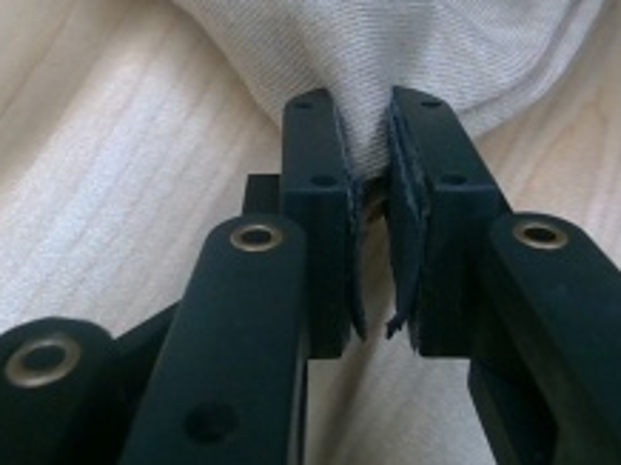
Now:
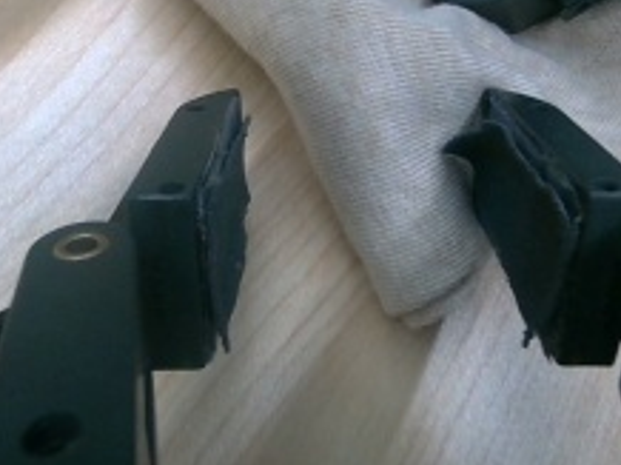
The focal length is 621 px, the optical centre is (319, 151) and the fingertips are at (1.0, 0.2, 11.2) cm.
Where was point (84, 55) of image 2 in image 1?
[100, 150]
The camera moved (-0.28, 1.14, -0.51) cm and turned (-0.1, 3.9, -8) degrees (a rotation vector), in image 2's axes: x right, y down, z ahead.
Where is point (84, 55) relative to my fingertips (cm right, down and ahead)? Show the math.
Same point in image 1: (100, 150)
Lens distortion: small
Without the rotation = (100, 150) rotated by (0.1, -3.9, 8) degrees = (54, 115)
Disparity in y = 115 - 55 = 60 px
Pixels from centre = 115 - 151 = -36 px
Depth = (focal length · move down - pixels from centre · move ahead) / disparity = (621 · 1.14 - (-36) · (-0.51)) / 60 = (707.94 - 18.36) / 60 = 689.58 / 60 = 11.5 cm
Right of the camera = (x - centre x) · depth / focal length = (84 - 319) · 11.5 / 621 = -4.4 cm
Down from the camera = (y - centre y) · depth / focal length = (55 - 151) · 11.5 / 621 = -1.8 cm
Offset = (right, down, depth) - fingertips = (-4.4, -1.8, 11.5) - (1.0, 0.2, 11.2) = (-5.4, -2.0, 0.3) cm
Is that point where the fingertips would close? no
